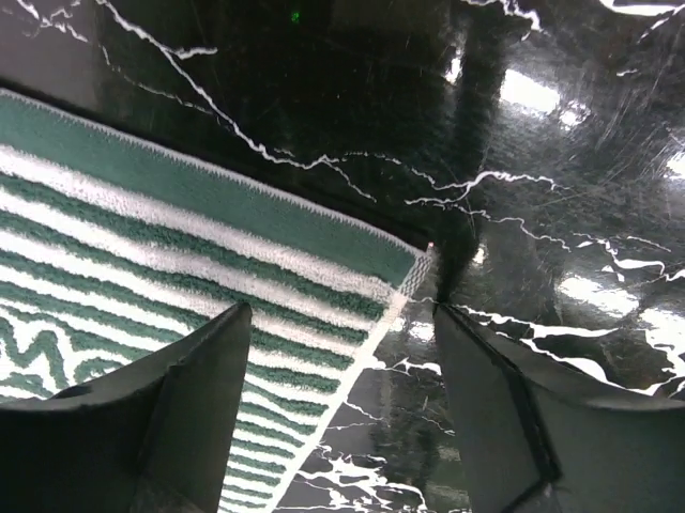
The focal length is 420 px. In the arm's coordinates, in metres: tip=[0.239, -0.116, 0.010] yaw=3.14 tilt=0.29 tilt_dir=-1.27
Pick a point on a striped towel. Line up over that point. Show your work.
Striped towel: at (132, 239)
Spot straight below the gripper: (342, 310)
Offset right in the picture ~ -0.069 m
Offset up in the picture ~ 0.029 m
Picture right, in the arm's axes = (cos(yaw), sin(yaw)) = (cos(3.14), sin(3.14)) = (-1.000, 0.002)
Picture up, in the arm's axes = (-sin(yaw), cos(yaw)) = (-0.002, -1.000)
Move = offset right * picture right + offset up * picture up = -0.069 * (-1.000, 0.002) + 0.029 * (-0.002, -1.000) = (0.069, -0.029) m
Goal = tip + move = (0.239, -0.116) + (0.069, -0.029) = (0.308, -0.145) m
Length of the move = sqrt(0.069**2 + (-0.029)**2) = 0.075 m
Lined up to begin with (within 0.02 m)? 0.075 >= 0.02, so no
